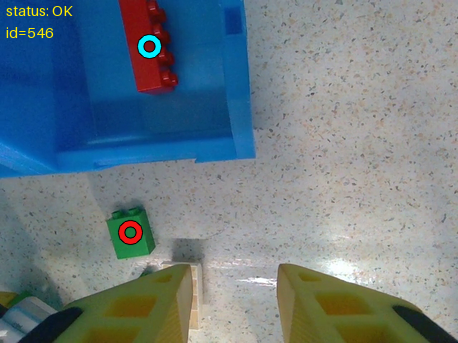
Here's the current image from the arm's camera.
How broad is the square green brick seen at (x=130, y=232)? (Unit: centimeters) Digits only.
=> 3.6
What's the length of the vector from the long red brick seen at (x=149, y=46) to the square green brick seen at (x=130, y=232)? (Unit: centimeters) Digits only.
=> 15.3
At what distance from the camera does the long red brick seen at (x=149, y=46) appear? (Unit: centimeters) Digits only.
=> 19.4
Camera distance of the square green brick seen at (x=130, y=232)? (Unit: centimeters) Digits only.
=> 24.6
